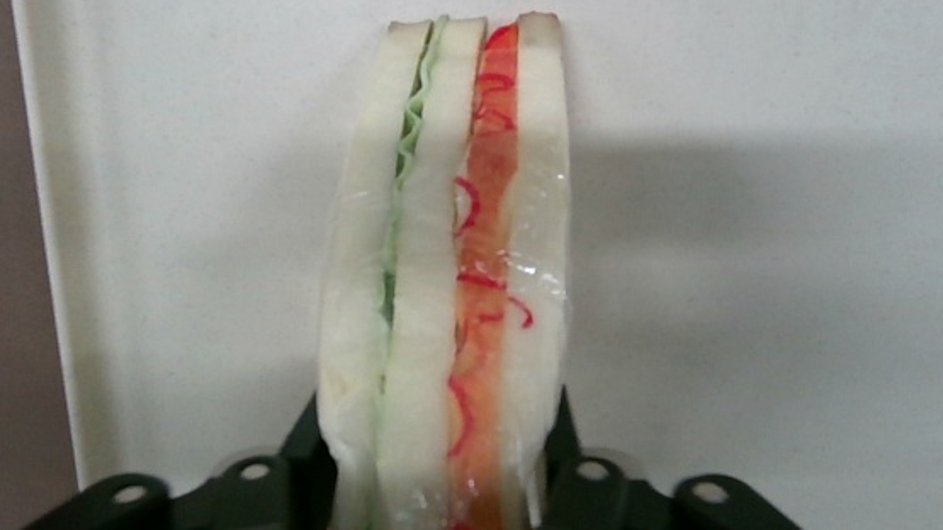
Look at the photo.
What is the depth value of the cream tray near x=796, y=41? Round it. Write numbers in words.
eighteen centimetres
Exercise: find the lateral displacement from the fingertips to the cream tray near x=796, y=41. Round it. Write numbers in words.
right by ten centimetres
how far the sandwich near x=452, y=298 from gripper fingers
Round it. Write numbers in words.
five centimetres
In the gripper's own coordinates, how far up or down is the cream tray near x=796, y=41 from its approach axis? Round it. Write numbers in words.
up by nine centimetres
